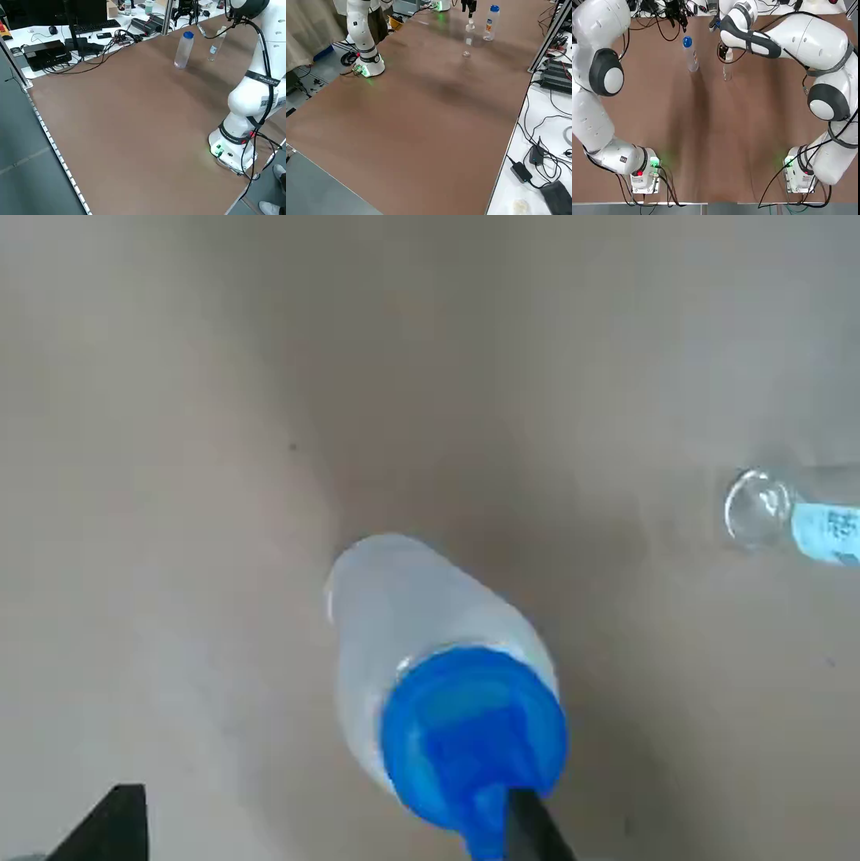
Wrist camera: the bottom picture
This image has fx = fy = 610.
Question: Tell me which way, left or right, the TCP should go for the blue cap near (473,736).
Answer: Right, no doubt.

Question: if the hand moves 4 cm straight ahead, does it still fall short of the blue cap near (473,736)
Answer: no

